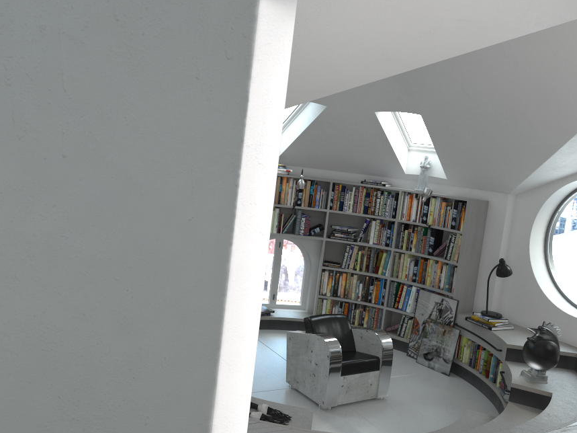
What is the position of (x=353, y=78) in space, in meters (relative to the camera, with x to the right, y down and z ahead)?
(0.41, -0.87, 3.74)

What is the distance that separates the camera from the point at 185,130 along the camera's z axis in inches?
85.2

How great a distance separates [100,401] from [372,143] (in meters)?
5.71

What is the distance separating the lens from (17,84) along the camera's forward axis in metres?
1.88

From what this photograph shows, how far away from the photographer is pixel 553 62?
448 centimetres

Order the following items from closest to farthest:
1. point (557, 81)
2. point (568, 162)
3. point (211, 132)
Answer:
point (211, 132) < point (557, 81) < point (568, 162)

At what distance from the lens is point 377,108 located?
22.1 ft

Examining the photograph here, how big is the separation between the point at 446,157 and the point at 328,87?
3.54 m

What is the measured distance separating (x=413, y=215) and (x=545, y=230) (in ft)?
5.08

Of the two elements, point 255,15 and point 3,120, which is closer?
point 3,120

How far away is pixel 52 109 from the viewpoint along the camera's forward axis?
194 centimetres

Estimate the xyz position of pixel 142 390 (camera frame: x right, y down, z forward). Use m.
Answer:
(-0.54, 0.65, 2.23)

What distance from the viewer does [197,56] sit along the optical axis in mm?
2142

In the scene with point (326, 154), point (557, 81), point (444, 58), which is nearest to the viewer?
point (444, 58)

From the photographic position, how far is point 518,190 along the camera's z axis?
6.73 meters

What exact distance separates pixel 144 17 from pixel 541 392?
479 cm

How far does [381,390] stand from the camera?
593 centimetres

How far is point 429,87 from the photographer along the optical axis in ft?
19.3

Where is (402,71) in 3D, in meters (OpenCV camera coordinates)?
(0.71, -0.91, 3.70)

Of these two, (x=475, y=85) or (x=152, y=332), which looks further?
(x=475, y=85)

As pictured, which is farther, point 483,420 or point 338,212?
point 338,212

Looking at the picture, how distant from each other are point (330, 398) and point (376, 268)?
8.43 ft

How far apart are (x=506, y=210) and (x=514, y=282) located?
2.76 feet
